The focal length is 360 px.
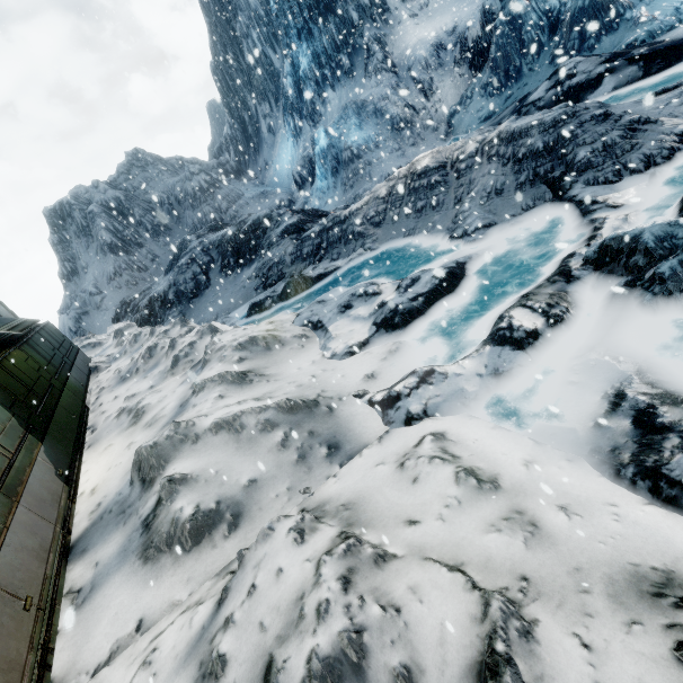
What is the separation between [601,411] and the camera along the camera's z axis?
4.25 m

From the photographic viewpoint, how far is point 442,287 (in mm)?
8010

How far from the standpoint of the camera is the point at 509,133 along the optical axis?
10473 millimetres

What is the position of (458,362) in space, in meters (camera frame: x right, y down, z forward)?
(1.91, 0.34, 5.97)

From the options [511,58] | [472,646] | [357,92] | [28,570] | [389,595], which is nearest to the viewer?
[472,646]

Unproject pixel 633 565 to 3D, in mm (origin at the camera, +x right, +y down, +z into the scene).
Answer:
(2241, 1716, 2808)

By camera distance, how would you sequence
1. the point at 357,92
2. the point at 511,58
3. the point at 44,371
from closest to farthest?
the point at 44,371, the point at 511,58, the point at 357,92

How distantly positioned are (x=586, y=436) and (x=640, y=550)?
4.56ft

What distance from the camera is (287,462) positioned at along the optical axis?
18.1ft

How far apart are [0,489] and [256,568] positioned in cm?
501

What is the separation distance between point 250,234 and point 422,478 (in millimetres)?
17009

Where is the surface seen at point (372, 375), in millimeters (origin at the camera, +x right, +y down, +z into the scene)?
(584, 652, 6886)

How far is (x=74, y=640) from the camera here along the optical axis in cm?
429

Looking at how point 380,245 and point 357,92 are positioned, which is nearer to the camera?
point 380,245

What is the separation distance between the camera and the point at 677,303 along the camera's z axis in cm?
494

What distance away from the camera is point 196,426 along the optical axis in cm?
656

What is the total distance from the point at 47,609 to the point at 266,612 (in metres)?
3.72

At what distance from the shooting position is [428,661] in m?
2.48

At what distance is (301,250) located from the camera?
1565 centimetres

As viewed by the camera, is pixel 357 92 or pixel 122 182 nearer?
pixel 357 92

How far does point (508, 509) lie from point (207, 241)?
22980 mm

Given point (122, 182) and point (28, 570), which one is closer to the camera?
point (28, 570)

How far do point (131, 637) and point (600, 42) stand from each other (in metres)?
25.1
